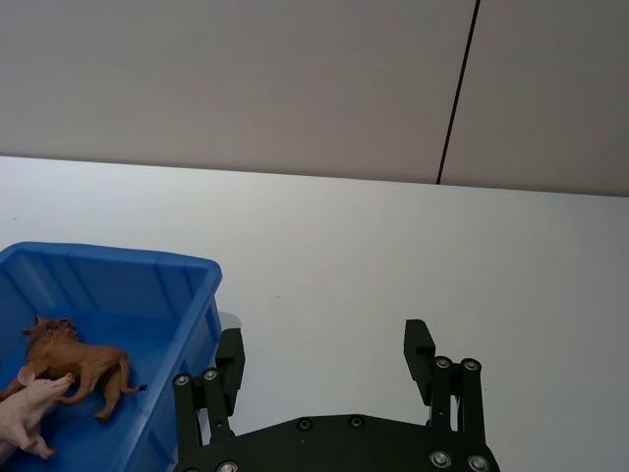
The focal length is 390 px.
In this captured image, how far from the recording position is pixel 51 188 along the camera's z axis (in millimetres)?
498

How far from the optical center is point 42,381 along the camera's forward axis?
0.844 ft

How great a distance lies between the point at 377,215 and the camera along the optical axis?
45.2cm

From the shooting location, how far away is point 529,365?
0.31m

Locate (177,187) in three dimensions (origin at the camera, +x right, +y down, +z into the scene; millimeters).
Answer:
(-176, -64, 500)

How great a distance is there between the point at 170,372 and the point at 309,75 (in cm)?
35.2

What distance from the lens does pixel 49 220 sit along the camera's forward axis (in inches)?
17.65

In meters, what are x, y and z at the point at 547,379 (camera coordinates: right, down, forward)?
(0.182, 0.110, 0.297)

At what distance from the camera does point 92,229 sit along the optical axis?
43.7 centimetres

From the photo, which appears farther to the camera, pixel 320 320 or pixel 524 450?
pixel 320 320

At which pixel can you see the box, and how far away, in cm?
(108, 258), 29.7 cm

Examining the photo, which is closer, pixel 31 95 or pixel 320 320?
pixel 320 320

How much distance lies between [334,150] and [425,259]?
18.8cm

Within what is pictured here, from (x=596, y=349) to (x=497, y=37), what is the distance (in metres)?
0.31

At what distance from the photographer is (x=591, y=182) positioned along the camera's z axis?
474mm

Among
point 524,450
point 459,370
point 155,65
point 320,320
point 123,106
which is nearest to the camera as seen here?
point 459,370

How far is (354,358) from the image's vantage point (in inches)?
12.31

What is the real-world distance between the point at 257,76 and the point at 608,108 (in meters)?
0.39
